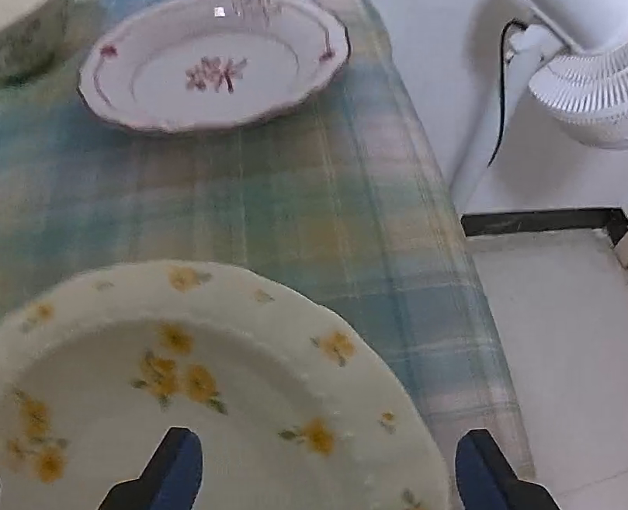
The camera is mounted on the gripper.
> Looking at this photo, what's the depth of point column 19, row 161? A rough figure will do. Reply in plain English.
The distance between the lens and point column 19, row 161 is 0.27 meters.
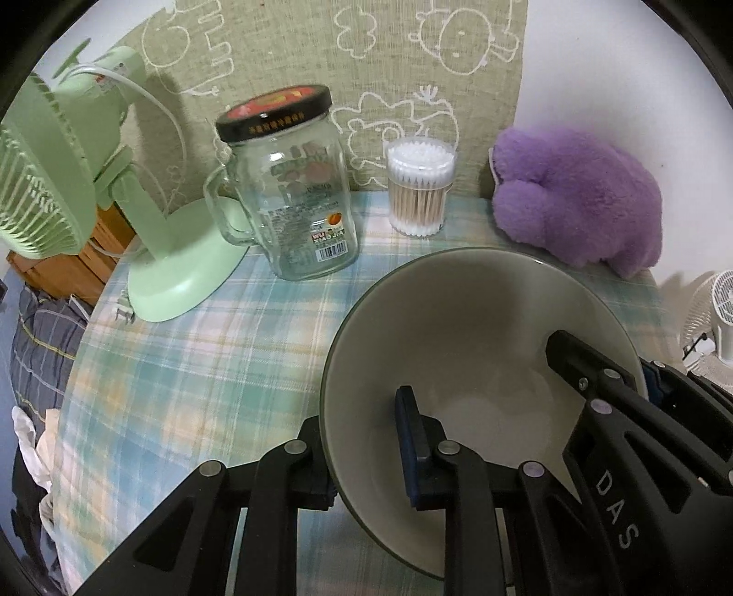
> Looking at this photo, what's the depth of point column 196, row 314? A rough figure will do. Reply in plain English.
The distance between the lens and point column 196, row 314 is 0.22 meters.
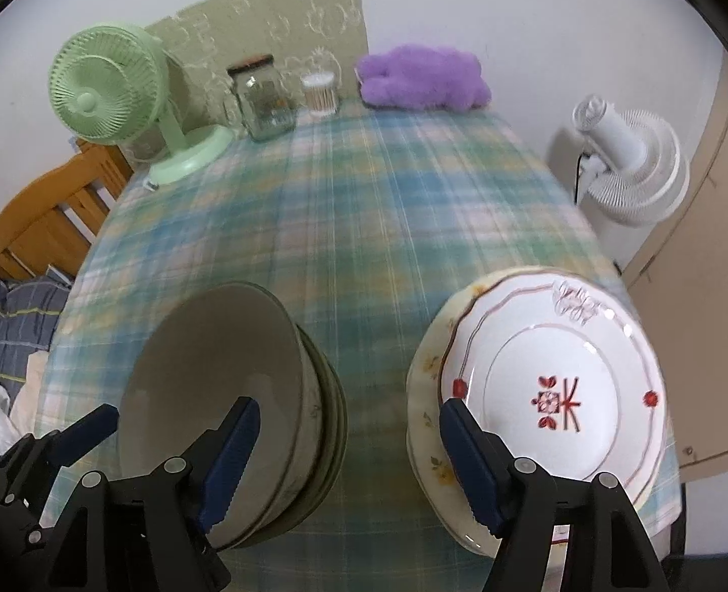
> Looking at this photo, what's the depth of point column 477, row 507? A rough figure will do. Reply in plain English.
The distance between the lens and point column 477, row 507 is 0.07 meters.
